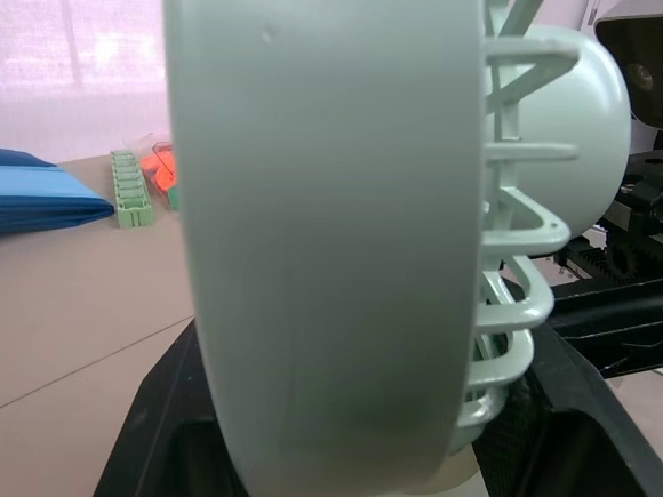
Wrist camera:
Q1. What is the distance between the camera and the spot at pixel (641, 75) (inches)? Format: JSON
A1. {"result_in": 4.6}

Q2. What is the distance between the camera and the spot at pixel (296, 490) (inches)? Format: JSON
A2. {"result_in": 2.6}

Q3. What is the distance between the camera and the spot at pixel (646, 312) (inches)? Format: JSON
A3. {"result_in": 3.6}

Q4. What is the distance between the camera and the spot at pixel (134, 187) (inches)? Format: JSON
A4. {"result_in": 18.6}

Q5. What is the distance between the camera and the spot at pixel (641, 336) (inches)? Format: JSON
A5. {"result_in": 3.6}

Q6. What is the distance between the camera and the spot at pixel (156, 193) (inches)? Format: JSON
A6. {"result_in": 19.5}

